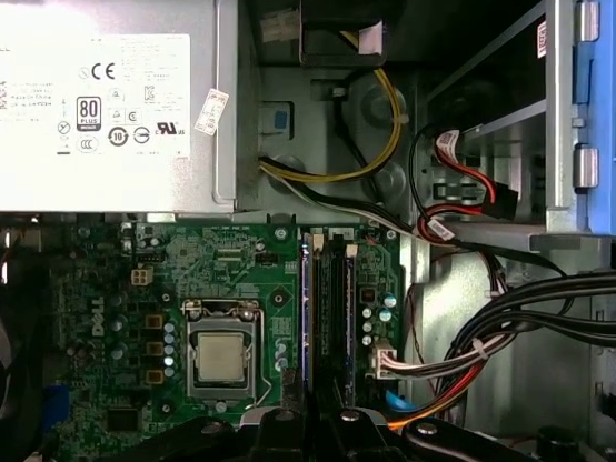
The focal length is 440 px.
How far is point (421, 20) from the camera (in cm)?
19.8
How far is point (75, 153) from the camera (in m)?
0.152
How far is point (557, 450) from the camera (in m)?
0.273
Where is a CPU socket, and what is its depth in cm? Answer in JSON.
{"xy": [221, 329], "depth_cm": 28.8}
